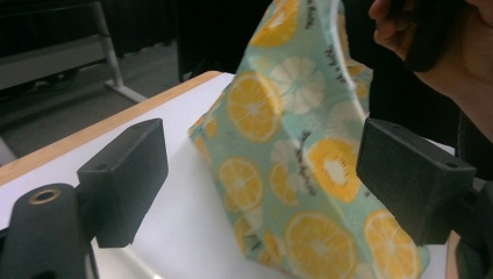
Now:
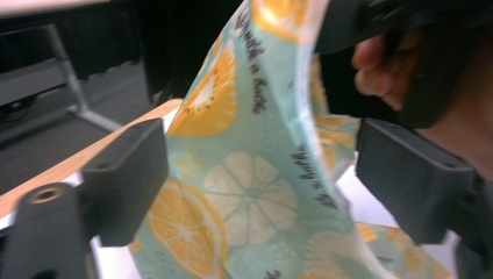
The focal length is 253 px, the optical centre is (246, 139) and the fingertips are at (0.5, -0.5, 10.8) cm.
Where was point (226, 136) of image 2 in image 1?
[287, 46]
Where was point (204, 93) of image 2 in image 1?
[276, 20]
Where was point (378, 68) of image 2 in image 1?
[387, 19]
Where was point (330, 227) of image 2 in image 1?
[343, 98]
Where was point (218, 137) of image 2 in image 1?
[282, 47]
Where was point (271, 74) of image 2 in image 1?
[318, 4]
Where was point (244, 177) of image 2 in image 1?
[294, 73]
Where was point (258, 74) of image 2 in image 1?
[311, 4]
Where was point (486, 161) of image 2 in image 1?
[465, 98]
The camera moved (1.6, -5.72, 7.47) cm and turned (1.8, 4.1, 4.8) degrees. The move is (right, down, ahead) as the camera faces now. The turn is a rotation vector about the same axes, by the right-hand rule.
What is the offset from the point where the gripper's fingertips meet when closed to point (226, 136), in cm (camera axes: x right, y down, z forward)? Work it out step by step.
In image 1: (287, 46)
Lens distortion: small
Corrected for the turn = (287, 46) rotated by (-1.8, -4.1, -4.8) degrees = (261, 53)
Shift in y = 53 - 136 = -83 px
Pixels from centre = 53 - 139 = -86 px
Depth = (focal length * move down - pixels from centre * move ahead) / shift = (253 * (-5.72) - (-86) * 7.47) / (-83) = (-1447.16 - (-642.42)) / (-83) = -804.74 / (-83) = 9.7 cm
Right of the camera = (x - centre x) * depth / focal length = (226 - 246) * 9.7 / 253 = -0.8 cm
Down from the camera = (y - centre y) * depth / focal length = (136 - 139) * 9.7 / 253 = -0.1 cm
Offset = (right, down, depth) - fingertips = (-0.8, -0.1, 9.7) - (0.5, -0.5, 10.8) = (-1.3, 0.4, -1.1) cm
Would the fingertips close on that exact spot? yes
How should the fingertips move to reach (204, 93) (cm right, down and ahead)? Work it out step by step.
In image 1: (276, 20)
Lens distortion: small
Corrected for the turn = (276, 20) rotated by (-1.8, -4.1, -4.8) degrees = (248, 29)
Shift in y = 29 - 93 = -64 px
Pixels from centre = 29 - 139 = -110 px
Depth = (focal length * move down - pixels from centre * move ahead) / shift = (253 * (-5.72) - (-110) * 7.47) / (-64) = (-1447.16 - (-821.7)) / (-64) = -625.46 / (-64) = 9.8 cm
Right of the camera = (x - centre x) * depth / focal length = (204 - 246) * 9.8 / 253 = -1.6 cm
Down from the camera = (y - centre y) * depth / focal length = (93 - 139) * 9.8 / 253 = -1.8 cm
Offset = (right, down, depth) - fingertips = (-1.6, -1.8, 9.8) - (0.5, -0.5, 10.8) = (-2.1, -1.3, -1.0) cm
Would the fingertips close on that exact spot? maybe
